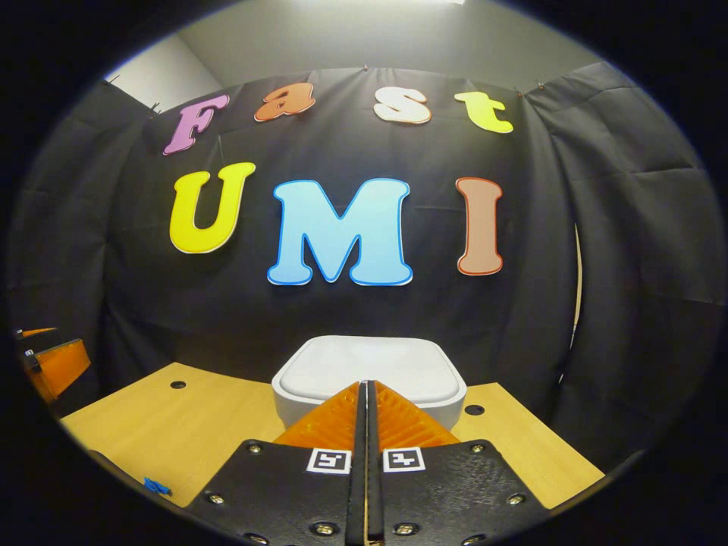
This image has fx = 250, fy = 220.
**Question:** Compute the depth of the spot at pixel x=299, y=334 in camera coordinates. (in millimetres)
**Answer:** Somewhere near 527 millimetres.

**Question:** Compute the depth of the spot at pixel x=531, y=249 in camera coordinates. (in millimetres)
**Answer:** It's about 546 millimetres away.

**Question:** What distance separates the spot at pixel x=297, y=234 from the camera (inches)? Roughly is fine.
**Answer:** The camera is 20 inches from the spot at pixel x=297, y=234.

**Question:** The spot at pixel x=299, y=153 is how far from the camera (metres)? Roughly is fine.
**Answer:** It's 0.52 metres away.

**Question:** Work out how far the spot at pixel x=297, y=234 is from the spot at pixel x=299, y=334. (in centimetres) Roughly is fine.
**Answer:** Close to 26 centimetres.

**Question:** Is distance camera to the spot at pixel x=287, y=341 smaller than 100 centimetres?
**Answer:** yep

